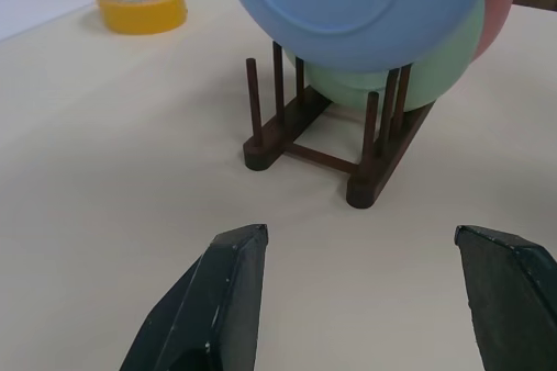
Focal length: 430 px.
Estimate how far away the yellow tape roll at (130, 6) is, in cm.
51.2
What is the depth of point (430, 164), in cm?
37.2
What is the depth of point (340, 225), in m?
0.315
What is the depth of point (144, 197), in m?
0.326
